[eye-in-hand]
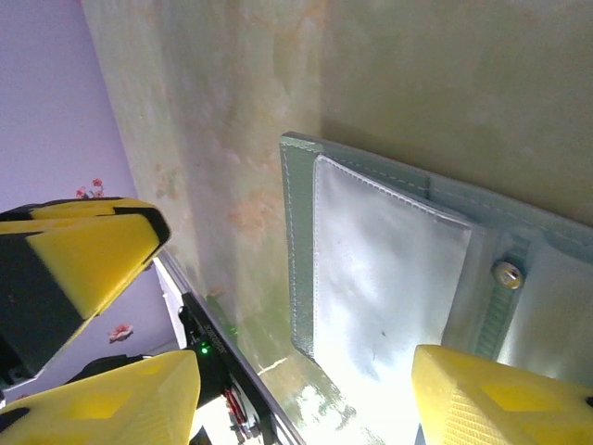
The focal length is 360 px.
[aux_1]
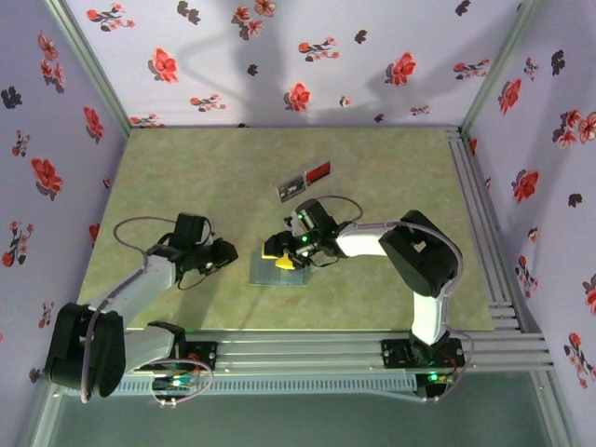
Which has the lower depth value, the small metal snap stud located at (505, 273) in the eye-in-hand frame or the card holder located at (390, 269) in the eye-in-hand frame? small metal snap stud
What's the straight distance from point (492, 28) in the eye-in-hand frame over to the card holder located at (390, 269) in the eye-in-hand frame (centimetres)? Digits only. 5.9
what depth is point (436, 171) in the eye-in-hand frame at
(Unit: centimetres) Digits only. 8.8
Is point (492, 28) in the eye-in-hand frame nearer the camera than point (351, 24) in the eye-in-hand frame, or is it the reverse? point (492, 28) in the eye-in-hand frame
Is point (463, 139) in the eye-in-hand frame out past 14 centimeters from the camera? no
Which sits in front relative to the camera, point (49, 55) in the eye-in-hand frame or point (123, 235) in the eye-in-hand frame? point (123, 235) in the eye-in-hand frame
